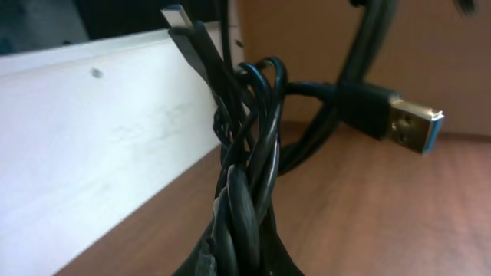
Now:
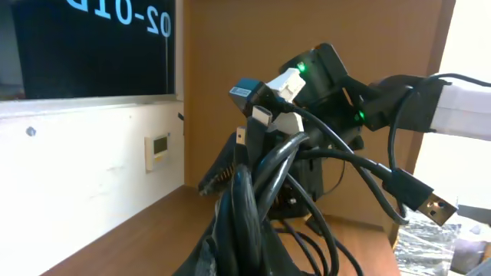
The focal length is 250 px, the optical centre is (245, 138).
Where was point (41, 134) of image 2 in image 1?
[105, 75]
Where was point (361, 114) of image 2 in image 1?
moved
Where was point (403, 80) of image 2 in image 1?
moved
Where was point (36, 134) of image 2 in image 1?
[101, 75]
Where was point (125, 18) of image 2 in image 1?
out of view
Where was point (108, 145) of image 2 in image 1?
[171, 81]
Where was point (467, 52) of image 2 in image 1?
out of view
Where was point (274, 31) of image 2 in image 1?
out of view
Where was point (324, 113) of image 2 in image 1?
out of view
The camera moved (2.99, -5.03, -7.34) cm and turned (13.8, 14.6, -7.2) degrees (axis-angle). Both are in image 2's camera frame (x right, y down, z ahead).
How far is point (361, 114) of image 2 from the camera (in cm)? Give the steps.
In image 1: it moved, so can't triangulate
Depth by eye ~ 28.7 cm
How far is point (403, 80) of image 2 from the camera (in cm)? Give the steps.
In image 1: it moved, so can't triangulate
Depth by eye ~ 27.3 cm
